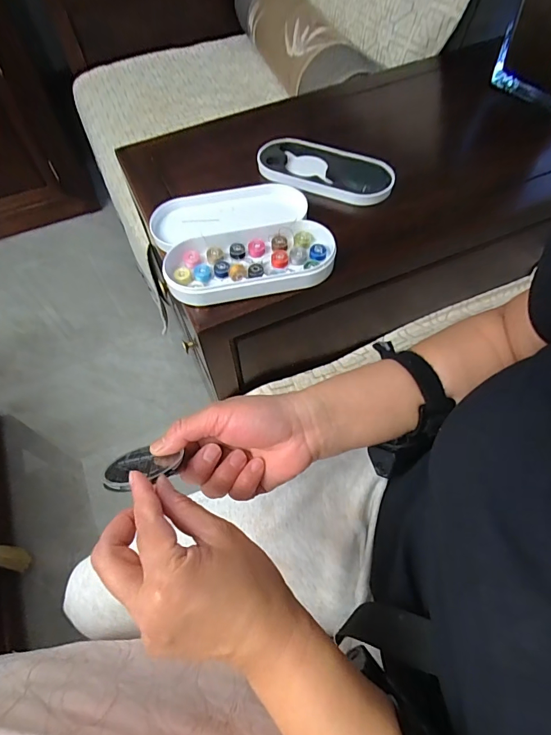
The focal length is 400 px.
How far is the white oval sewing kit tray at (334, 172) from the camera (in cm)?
53.5
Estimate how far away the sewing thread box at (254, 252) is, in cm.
48.0
